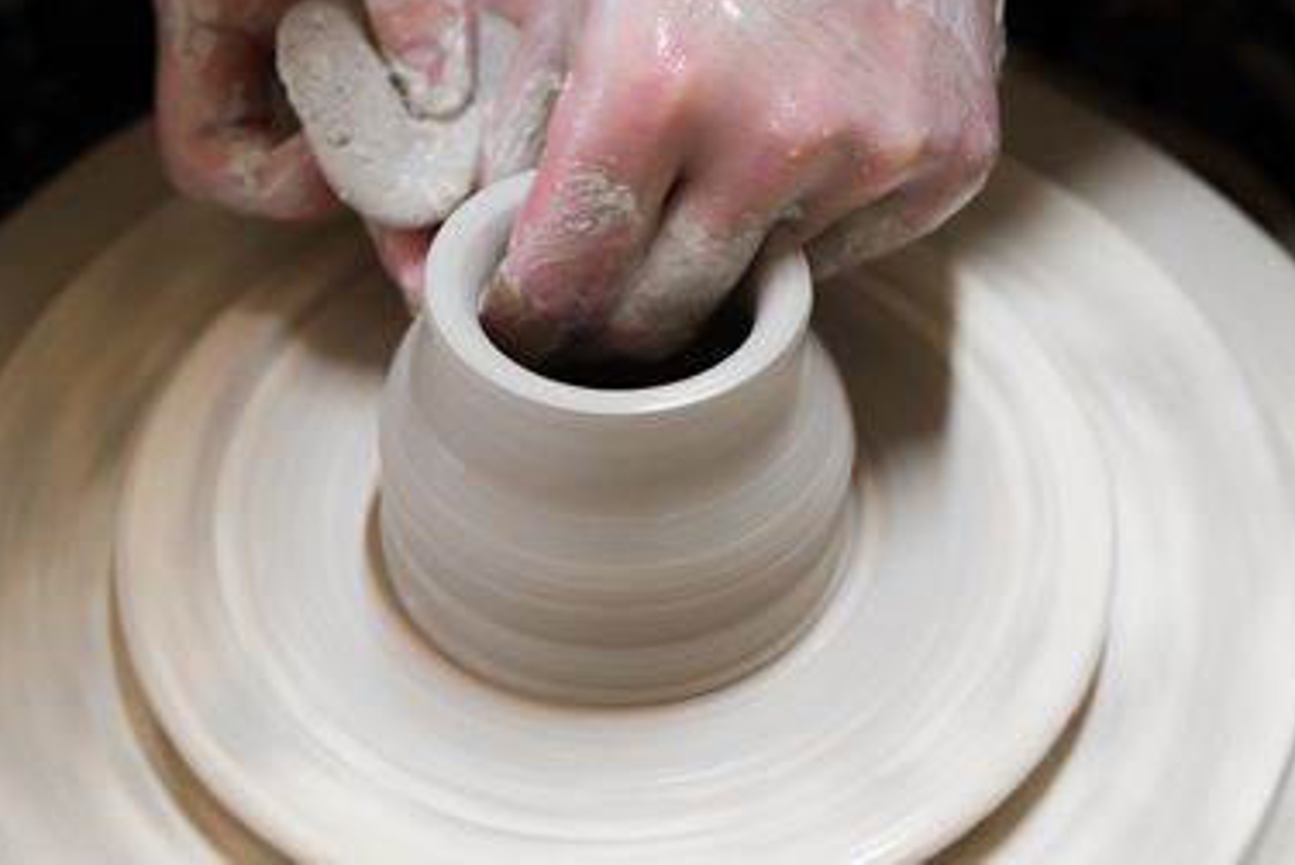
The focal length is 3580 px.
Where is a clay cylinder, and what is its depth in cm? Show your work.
Location: (607, 494)
Edge pixels: (387, 446), (842, 542)
Span in the image = sqrt((842 - 387)^2 + (542 - 446)^2) = 465 px
Actual span ≈ 10.0 cm
Distance from the camera = focal length * actual span / span in the image = 3580 * 10.0 / 465 = 77.0 cm
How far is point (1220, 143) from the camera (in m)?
1.068
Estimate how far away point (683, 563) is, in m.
0.772
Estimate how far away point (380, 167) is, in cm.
81.2
